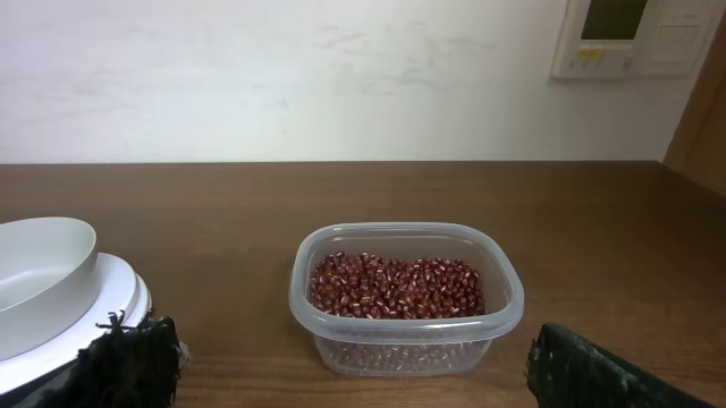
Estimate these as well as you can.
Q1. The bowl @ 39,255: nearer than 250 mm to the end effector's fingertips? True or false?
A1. False

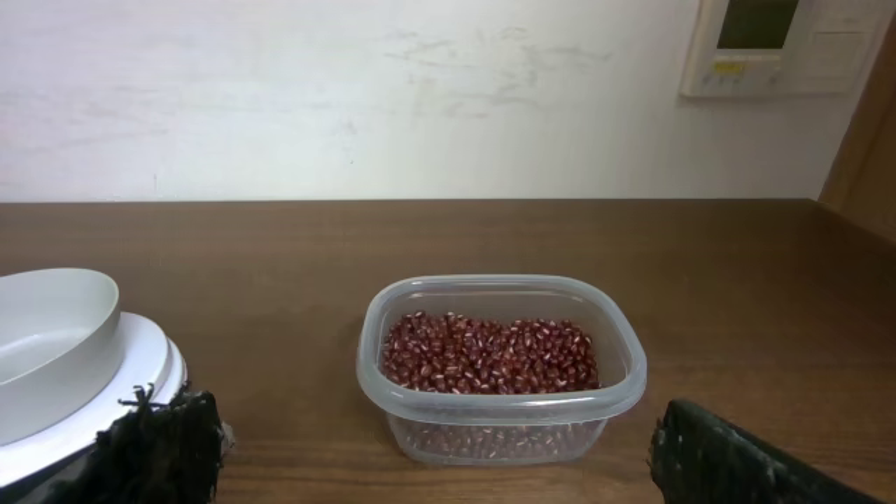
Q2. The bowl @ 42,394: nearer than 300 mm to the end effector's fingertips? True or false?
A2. True

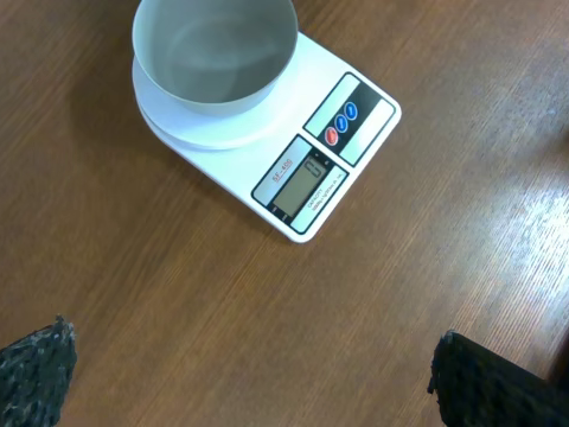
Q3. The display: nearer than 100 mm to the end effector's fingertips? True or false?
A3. False

